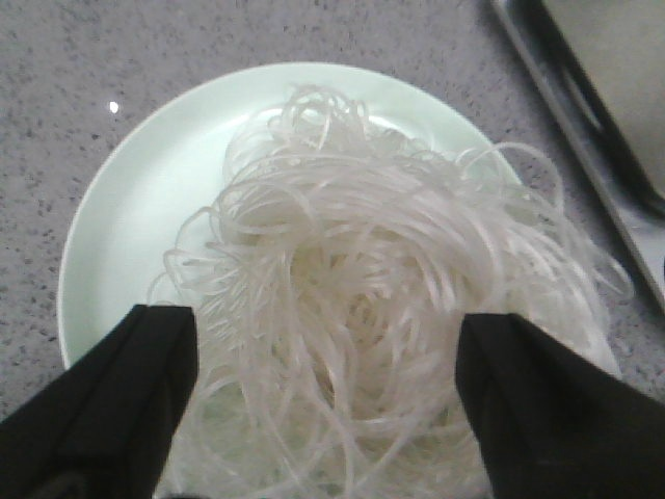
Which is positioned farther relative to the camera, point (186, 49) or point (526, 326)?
point (186, 49)

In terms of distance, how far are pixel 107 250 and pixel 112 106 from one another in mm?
74

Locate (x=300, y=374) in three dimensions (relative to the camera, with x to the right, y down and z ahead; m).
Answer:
(-0.010, 0.045, 0.156)

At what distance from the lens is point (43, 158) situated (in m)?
0.221

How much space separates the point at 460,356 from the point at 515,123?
16.8 centimetres

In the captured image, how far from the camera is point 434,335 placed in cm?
15.7

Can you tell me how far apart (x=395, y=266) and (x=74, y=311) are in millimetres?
115

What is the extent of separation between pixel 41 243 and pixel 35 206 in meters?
0.017

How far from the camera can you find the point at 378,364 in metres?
0.157

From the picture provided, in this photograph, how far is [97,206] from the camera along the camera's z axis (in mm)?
195

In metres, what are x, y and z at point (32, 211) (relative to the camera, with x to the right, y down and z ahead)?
(-0.125, -0.006, 0.213)

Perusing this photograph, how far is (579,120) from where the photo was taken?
0.225 meters

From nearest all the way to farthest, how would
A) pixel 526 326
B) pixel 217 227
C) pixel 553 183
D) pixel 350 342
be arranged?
pixel 526 326
pixel 350 342
pixel 217 227
pixel 553 183

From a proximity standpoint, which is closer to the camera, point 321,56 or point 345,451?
point 345,451

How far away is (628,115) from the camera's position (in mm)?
209

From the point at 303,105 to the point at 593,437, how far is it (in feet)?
0.609

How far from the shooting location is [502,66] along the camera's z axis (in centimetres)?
25.6

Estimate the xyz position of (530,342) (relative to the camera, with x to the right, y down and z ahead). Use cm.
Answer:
(3.6, 2.1, 9.4)

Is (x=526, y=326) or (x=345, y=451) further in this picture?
(x=345, y=451)

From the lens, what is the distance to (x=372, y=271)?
0.518ft

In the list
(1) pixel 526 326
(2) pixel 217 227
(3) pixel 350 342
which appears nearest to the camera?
(1) pixel 526 326

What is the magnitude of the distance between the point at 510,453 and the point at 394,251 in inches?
3.40

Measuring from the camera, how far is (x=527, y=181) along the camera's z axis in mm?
233
